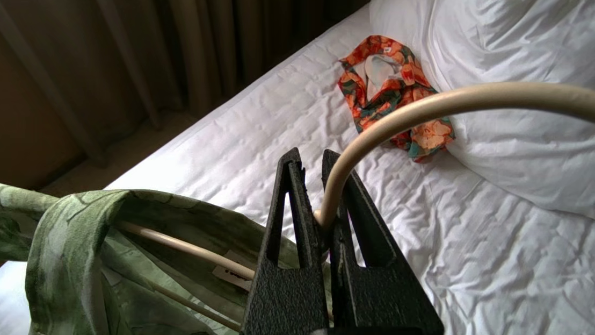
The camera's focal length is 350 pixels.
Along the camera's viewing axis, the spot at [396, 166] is 93 centimeters out.
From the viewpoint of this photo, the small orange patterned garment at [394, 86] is 93 centimeters away.
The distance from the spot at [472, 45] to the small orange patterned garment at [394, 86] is 20 centimeters.
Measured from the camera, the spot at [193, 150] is 92 centimeters away.
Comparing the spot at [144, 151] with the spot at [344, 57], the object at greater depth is the spot at [144, 151].
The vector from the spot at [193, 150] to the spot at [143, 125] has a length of 128 centimeters.
